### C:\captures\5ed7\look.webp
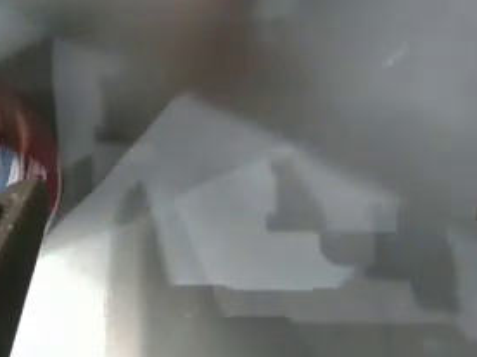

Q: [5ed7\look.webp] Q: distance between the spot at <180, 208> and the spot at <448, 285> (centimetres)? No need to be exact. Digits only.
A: 9
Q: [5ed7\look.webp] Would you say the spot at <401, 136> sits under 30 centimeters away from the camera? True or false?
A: true
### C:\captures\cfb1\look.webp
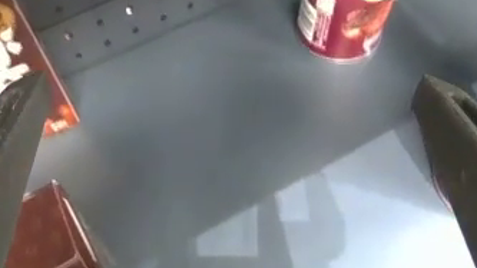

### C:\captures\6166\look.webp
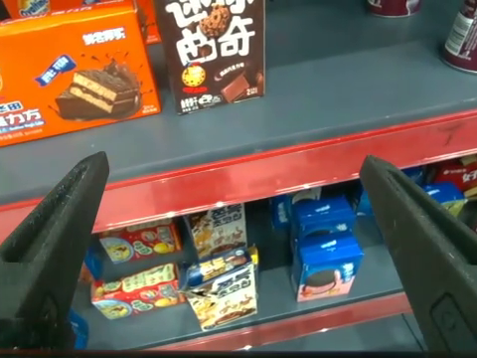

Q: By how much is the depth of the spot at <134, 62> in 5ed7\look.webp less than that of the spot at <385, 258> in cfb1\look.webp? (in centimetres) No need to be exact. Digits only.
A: 8
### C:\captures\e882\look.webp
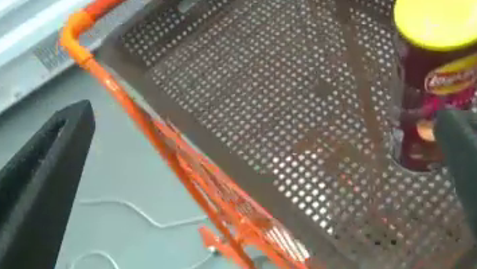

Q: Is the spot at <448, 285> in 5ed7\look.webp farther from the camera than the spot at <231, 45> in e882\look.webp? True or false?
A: false
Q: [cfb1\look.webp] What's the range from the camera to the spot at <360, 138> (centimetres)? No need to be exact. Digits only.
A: 34
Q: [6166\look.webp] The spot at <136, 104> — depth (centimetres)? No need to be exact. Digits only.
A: 31
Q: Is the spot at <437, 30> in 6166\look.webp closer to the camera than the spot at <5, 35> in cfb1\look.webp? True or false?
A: false
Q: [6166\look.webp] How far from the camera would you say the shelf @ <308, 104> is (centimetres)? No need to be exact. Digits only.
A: 32
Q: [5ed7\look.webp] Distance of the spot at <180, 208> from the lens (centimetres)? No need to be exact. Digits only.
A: 20
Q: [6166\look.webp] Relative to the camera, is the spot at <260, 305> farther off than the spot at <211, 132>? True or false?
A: true
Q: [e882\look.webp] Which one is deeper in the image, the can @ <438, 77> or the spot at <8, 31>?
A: spot at <8, 31>
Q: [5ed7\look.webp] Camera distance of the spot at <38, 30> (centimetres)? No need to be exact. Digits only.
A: 22
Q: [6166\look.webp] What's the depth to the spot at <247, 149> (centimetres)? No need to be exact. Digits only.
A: 28
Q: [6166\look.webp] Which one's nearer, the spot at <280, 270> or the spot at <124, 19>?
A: spot at <124, 19>
